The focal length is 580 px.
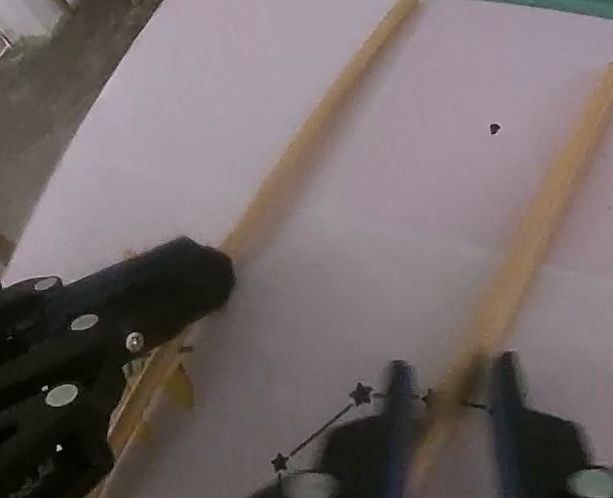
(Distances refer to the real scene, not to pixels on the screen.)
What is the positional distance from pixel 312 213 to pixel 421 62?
0.064 meters

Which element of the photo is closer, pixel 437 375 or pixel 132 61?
pixel 437 375

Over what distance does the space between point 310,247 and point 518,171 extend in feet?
0.204

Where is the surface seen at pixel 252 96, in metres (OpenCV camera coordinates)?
(-0.021, -0.057, 0.211)

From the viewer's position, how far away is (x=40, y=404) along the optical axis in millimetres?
98

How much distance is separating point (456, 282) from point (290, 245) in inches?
2.03

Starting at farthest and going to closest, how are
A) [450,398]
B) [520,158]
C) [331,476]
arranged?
[520,158] → [450,398] → [331,476]

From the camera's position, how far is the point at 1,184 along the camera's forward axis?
1.266 metres

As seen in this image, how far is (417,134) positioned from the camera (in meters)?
0.169

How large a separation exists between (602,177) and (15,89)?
1.725m

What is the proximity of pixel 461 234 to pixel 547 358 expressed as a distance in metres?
0.041

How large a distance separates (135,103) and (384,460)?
20.8 cm

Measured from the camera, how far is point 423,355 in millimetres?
136

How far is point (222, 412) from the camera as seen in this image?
15.3 centimetres

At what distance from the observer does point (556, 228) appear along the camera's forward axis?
0.443 feet

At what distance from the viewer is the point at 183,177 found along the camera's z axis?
20.5 centimetres

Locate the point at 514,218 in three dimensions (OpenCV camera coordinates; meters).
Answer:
(0.053, -0.008, 0.141)

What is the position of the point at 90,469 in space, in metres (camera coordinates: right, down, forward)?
(-0.043, 0.041, 0.099)

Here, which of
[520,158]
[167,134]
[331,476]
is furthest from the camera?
[167,134]

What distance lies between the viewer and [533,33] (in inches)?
6.68

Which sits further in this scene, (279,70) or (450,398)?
(279,70)

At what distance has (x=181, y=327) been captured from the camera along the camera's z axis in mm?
148

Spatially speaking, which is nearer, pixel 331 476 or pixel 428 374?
pixel 331 476
